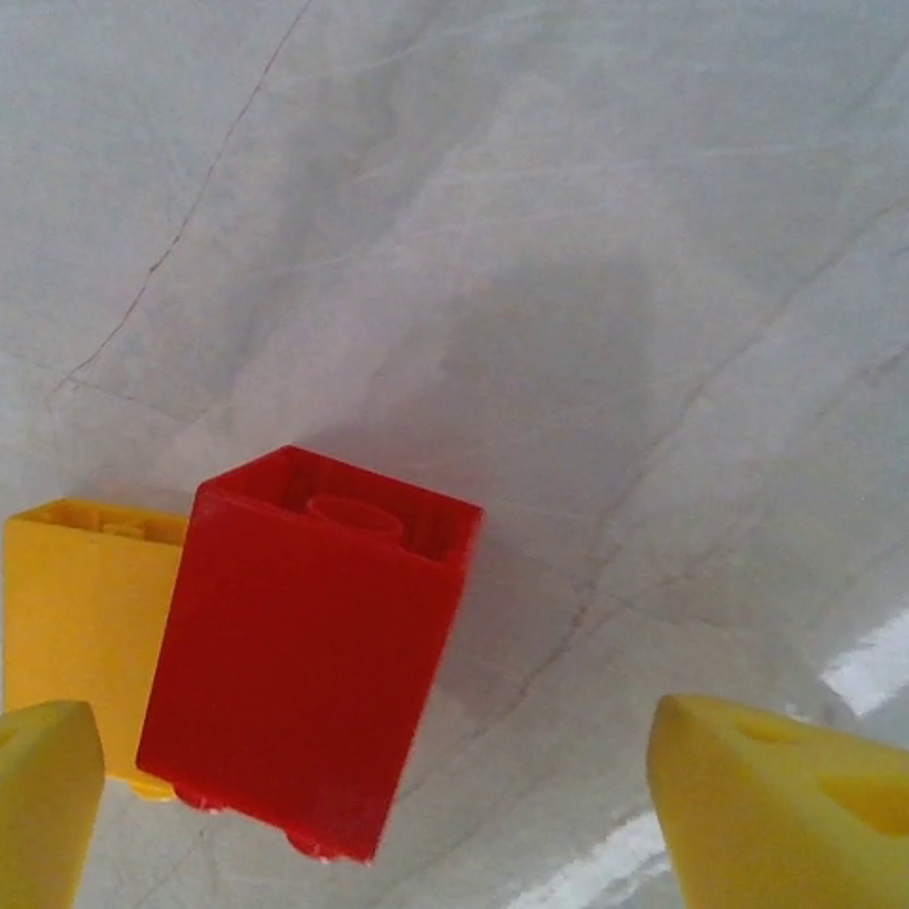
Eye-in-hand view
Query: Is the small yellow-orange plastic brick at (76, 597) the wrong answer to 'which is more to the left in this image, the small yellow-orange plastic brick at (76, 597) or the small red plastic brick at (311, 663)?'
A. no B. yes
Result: A.
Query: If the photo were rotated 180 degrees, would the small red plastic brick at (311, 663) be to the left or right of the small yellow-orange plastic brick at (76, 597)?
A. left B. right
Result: A.
